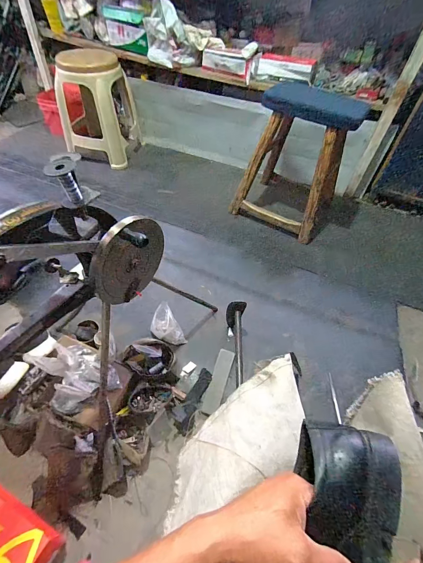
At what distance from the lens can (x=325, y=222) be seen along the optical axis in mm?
1137

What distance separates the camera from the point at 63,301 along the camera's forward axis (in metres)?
0.47

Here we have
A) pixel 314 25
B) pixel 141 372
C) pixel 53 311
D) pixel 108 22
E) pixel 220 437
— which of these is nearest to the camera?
pixel 220 437

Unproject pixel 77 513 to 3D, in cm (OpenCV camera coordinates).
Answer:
(-28.0, 48.5, 60.1)

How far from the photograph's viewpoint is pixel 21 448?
2.154 feet

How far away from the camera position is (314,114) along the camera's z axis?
1.01 metres

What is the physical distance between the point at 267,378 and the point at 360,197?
3.935 feet

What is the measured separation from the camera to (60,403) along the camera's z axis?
2.178 feet

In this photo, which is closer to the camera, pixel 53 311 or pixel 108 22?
pixel 53 311

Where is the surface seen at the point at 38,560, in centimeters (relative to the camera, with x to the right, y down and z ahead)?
(-29.2, 47.2, 48.5)

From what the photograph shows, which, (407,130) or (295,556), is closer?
(295,556)

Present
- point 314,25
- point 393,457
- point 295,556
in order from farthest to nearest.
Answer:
point 314,25 → point 393,457 → point 295,556

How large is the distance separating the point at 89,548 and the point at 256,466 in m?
0.50

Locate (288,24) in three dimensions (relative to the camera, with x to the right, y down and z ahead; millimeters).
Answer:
(299, -1002, 1119)

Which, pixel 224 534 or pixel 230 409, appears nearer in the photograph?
pixel 224 534

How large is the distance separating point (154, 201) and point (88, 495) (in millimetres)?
1083

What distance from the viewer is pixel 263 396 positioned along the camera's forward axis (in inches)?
15.34

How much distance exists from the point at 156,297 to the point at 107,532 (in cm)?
60.0

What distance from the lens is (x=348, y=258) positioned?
1124 millimetres

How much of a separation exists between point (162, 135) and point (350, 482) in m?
1.66

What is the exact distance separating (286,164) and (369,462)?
4.190ft

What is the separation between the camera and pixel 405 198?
1.24m

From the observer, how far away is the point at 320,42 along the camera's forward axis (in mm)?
1097
